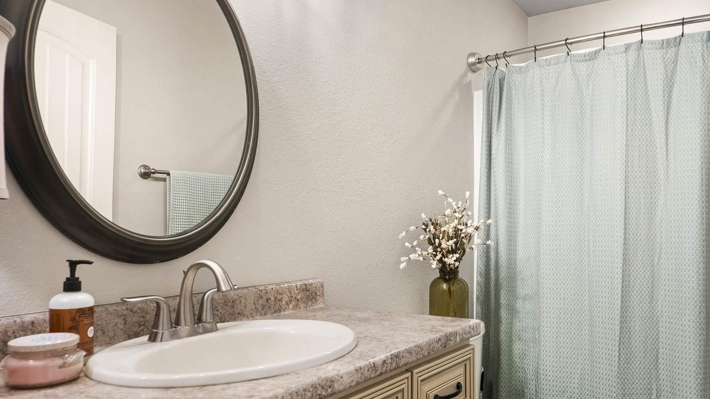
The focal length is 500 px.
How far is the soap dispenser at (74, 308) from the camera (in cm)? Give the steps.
Edges: (86, 260), (86, 358)
Real span ≈ 19.8 cm
Span in the image = 358 - 260 = 98 px
Distance from the camera = focal length · real span / span in the image = 500 · 19.8 / 98 = 101.0 cm
